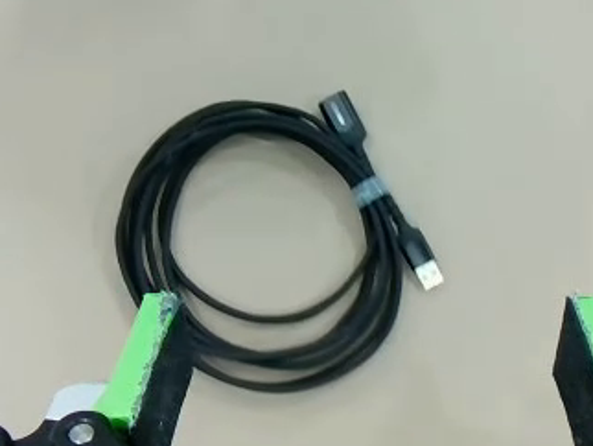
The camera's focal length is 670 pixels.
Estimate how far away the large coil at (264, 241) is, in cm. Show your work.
Actual span ≈ 16.4 cm
Endpoints: (193, 112), (338, 376)
Apparent span = √((338 − 193)² + (376 − 112)²) = 301 px
Distance = focal length × actual span / apparent span = 670 × 16.4 / 301 = 36.5 cm
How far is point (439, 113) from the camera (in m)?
0.402
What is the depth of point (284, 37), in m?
0.400
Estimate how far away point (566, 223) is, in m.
0.395
